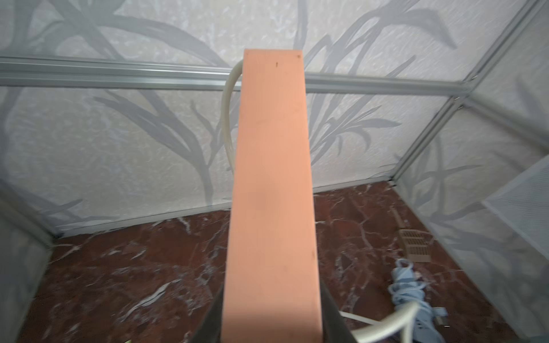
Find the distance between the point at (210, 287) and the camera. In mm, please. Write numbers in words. Four hundred sixty-three millimetres.
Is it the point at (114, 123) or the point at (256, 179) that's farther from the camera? The point at (114, 123).
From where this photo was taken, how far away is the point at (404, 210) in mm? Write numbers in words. Seven hundred forty millimetres.
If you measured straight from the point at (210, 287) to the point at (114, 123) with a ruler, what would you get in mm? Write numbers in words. Three hundred ninety-five millimetres.
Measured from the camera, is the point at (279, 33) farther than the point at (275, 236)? Yes.
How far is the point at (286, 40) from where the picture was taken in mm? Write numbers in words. Three hundred seventy-eight millimetres.
